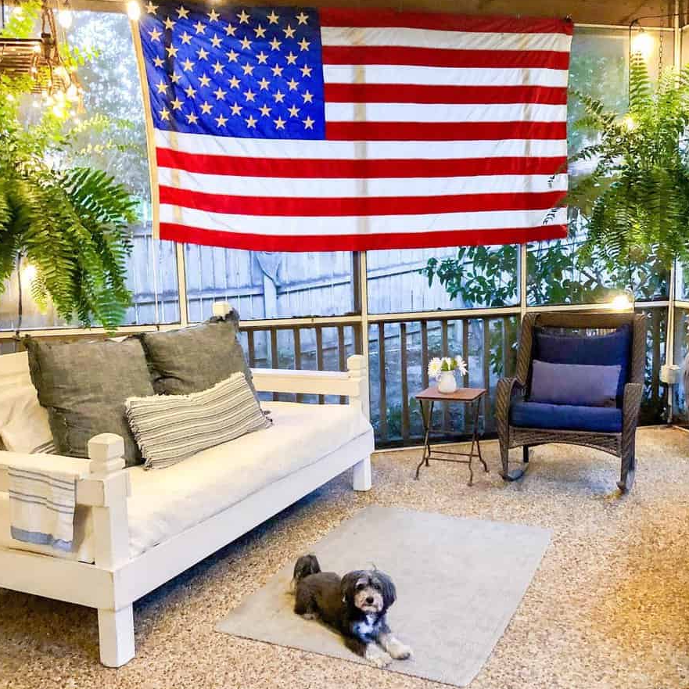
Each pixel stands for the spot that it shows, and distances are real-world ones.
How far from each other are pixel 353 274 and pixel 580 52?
2.10 meters

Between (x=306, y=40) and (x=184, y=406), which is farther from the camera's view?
(x=306, y=40)

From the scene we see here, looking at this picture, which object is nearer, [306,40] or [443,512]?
[443,512]

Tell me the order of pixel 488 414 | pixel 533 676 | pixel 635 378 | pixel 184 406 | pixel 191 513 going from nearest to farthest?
pixel 533 676, pixel 191 513, pixel 184 406, pixel 635 378, pixel 488 414

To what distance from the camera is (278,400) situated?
475 cm

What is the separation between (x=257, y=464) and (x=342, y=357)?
6.01 feet

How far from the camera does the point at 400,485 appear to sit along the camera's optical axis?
407 cm

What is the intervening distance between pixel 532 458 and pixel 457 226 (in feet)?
4.92

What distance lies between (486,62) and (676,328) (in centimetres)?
222

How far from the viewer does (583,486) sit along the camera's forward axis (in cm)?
395

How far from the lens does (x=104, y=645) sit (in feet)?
7.64

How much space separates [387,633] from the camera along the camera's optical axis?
2406 millimetres

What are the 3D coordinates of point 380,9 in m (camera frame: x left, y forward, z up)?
(-0.22, 4.51, 2.03)

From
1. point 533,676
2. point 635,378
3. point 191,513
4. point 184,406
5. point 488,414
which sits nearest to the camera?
point 533,676

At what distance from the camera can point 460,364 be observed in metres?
4.25

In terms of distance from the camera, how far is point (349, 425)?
3.77 m

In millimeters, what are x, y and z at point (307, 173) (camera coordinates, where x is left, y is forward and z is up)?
(217, 4377, 1011)

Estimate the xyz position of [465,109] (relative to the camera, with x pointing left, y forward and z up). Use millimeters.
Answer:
(-747, 4572, 1451)

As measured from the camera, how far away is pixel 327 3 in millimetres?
4443

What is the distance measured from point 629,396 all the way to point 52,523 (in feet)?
9.02

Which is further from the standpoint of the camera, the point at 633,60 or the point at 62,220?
the point at 633,60

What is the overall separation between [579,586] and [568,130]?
3164 mm

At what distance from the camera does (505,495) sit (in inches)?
151
